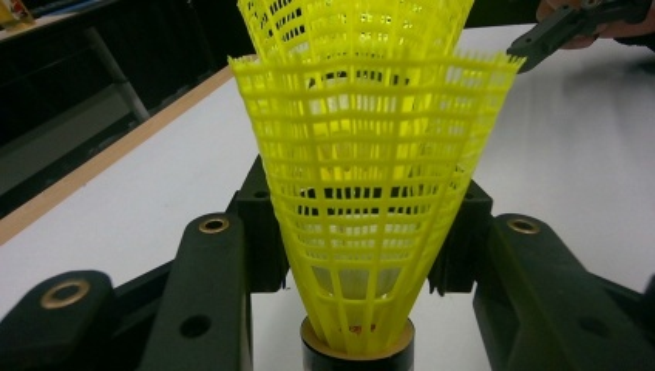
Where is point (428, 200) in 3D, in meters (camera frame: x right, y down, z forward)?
(0.020, 0.003, 0.066)

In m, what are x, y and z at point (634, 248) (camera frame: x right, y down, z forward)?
(0.167, 0.034, 0.179)

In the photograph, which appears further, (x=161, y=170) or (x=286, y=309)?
(x=161, y=170)

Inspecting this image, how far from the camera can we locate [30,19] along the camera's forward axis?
100.8 centimetres

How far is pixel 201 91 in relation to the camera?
1.779 feet

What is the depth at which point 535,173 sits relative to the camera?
23.6 centimetres

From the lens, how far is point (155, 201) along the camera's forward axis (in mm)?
301

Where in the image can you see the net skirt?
(363, 192)

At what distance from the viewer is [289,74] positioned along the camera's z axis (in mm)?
58

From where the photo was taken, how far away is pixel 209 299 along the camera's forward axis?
56 mm

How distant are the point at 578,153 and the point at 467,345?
0.18 m

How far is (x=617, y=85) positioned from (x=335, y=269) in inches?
14.21

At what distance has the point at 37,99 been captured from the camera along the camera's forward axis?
53.95 inches

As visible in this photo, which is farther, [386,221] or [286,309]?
[286,309]

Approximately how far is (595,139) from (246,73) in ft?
0.95

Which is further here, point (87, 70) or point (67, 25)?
point (87, 70)

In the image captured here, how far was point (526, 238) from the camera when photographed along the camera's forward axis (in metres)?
0.07

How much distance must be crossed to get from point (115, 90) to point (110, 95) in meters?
0.03
